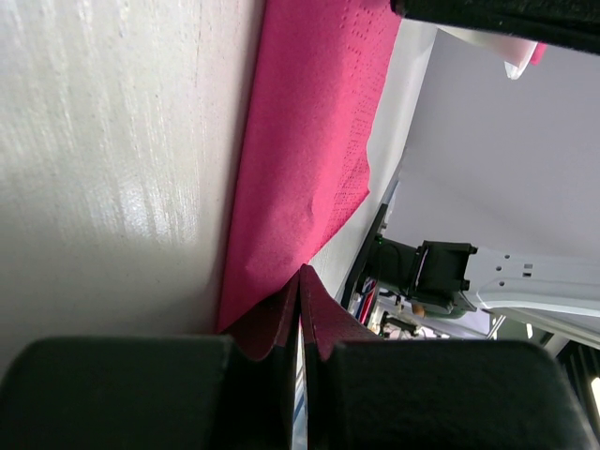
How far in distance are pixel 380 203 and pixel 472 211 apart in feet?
0.930

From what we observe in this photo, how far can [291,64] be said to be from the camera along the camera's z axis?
0.282ft

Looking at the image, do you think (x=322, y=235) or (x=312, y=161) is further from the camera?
(x=322, y=235)

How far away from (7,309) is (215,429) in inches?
1.32

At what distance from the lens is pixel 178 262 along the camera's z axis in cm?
8.1

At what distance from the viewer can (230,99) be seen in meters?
0.079

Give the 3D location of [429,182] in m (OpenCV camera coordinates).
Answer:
(0.265, -0.100, 0.760)

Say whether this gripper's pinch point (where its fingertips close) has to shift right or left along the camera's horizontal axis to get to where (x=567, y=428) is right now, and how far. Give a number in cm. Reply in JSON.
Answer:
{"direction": "right", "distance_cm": 2.3}

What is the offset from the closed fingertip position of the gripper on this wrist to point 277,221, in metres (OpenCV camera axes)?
(-0.005, -0.020, -0.048)

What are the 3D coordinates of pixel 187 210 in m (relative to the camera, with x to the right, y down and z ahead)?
(-0.024, -0.004, 0.077)

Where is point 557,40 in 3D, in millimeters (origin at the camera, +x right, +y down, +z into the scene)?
(60, -44, 85)

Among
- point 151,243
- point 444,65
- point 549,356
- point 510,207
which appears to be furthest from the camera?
point 510,207

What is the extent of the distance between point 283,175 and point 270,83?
0.89 inches

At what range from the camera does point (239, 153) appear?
9.3cm

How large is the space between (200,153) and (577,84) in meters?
0.718

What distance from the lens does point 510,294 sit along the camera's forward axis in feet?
1.337

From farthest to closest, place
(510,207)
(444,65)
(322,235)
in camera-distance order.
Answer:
(510,207) → (444,65) → (322,235)

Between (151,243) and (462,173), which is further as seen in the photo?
(462,173)

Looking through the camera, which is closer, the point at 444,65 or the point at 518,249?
the point at 444,65

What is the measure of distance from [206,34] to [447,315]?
491 mm

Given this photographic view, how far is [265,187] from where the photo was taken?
9.6 cm

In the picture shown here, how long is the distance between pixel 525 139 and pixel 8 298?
76.4cm

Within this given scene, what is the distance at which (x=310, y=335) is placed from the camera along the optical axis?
8.2 cm

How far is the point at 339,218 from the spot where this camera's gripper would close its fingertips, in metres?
0.037

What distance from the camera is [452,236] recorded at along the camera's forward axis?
0.805m

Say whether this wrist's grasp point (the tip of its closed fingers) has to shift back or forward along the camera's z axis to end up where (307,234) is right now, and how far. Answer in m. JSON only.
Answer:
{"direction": "back", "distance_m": 0.031}

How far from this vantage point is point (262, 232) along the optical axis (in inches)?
3.95
